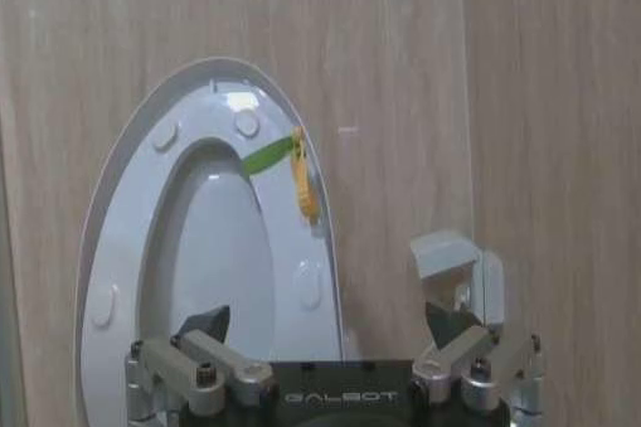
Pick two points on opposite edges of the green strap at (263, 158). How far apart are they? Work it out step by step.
Actual span ~ 7.6 cm
Endpoints: (245, 168), (292, 144)
Span in the image = sqrt((292 - 245)**2 + (168 - 144)**2) = 53 px
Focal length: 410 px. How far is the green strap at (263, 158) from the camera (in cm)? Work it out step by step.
Distance from the camera = focal length * actual span / span in the image = 410 * 7.6 / 53 = 58.8 cm
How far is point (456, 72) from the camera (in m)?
0.88
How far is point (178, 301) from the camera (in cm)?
62.8
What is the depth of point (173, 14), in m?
0.91
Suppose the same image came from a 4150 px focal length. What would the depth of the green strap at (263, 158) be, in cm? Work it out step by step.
Distance from the camera = focal length * actual span / span in the image = 4150 * 7.6 / 53 = 595.1 cm
